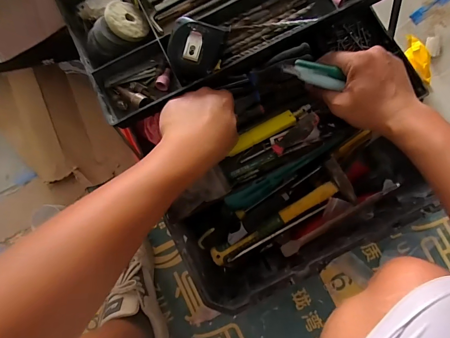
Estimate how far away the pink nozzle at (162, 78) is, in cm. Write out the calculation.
Edges: (167, 67), (161, 91)
Real size ≈ 3.3 cm
Size in pixels = √((167 - 161)² + (91 - 67)²) = 25 px
Focal length ≈ 300 px
Distance from the camera = focal length · real size / size in pixels = 300 · 3.3 / 25 = 39.6 cm
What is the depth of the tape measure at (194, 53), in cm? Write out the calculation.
Edges: (201, 21), (187, 82)
Real size ≈ 7.8 cm
Size in pixels = √((201 - 187)² + (82 - 21)²) = 63 px
Distance from the camera = focal length · real size / size in pixels = 300 · 7.8 / 63 = 37.1 cm
